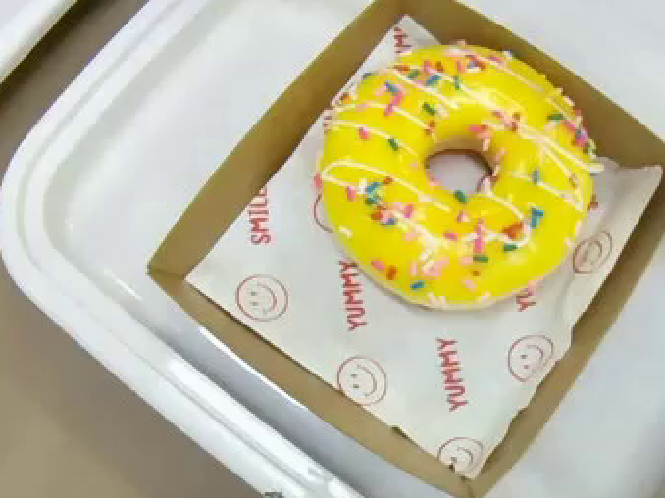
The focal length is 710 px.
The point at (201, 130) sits 26.9 cm from the camera.
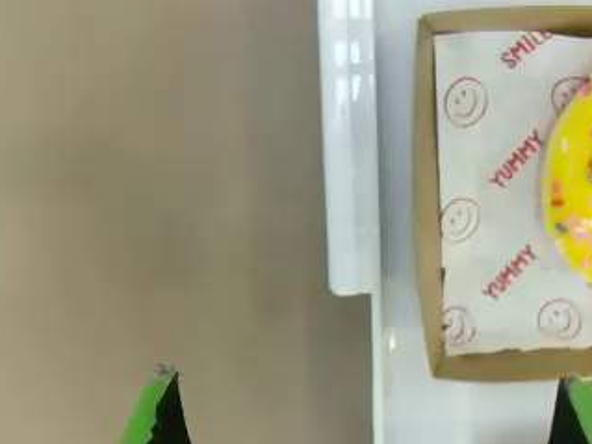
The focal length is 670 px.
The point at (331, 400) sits 28.9 cm from the camera.
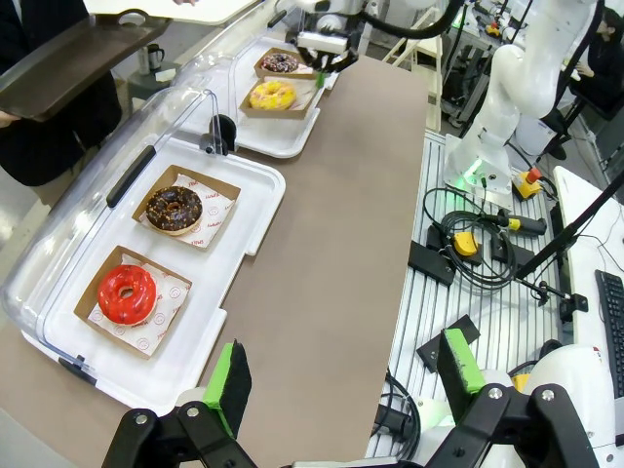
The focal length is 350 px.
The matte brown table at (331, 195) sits 65.9 cm from the camera.
